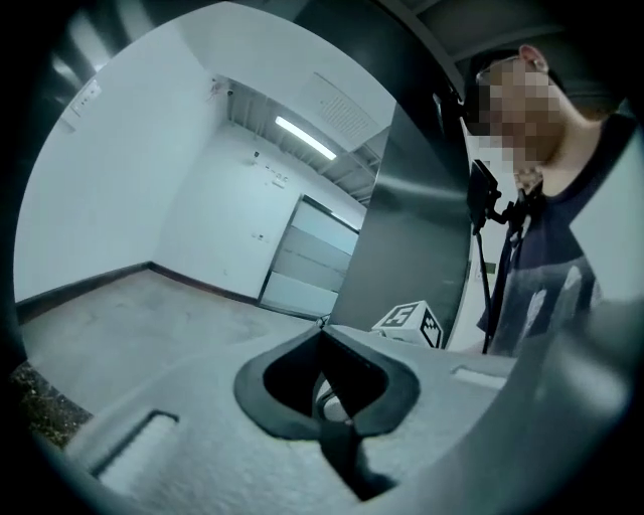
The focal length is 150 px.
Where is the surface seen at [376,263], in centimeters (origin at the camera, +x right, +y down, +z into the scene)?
(20.6, 3.8, 55.4)

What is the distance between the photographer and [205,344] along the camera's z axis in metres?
1.196

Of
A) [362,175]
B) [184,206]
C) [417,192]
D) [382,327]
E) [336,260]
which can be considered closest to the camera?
[382,327]

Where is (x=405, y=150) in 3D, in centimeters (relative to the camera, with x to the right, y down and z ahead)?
(40.0, -49.7, 59.9)

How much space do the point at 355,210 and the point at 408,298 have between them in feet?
12.913

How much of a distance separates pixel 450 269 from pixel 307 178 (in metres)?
3.563

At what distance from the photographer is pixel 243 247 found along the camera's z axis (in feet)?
9.018

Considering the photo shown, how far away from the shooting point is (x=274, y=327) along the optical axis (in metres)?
2.315

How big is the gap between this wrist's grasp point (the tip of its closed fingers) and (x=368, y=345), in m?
0.044

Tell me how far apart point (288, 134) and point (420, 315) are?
11.678ft

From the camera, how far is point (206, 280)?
7.954 feet

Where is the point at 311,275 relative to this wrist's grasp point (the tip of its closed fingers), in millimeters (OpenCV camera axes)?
(-261, 467, 3403)

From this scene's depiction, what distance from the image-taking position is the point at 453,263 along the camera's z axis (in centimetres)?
32.6

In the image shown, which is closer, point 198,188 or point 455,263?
point 455,263

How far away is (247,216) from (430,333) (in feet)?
10.384

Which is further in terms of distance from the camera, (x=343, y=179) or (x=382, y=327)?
(x=343, y=179)

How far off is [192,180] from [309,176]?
2478 millimetres

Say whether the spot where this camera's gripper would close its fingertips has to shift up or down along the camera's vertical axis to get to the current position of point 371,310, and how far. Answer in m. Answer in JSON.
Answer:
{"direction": "down", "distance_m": 0.149}

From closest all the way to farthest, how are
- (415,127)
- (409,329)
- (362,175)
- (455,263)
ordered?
(409,329)
(455,263)
(415,127)
(362,175)

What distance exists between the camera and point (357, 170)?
3.004m

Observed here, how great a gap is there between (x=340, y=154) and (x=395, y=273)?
9.258 feet

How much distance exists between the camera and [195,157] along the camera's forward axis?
2.096 m

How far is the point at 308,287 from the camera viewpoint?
348.5 cm

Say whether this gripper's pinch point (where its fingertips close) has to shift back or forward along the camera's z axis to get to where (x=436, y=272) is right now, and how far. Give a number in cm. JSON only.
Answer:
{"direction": "forward", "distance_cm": 25.1}

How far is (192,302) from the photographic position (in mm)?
1816

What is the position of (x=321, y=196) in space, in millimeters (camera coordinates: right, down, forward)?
(-19, -1359, 3529)

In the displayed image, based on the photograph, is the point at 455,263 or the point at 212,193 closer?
the point at 455,263
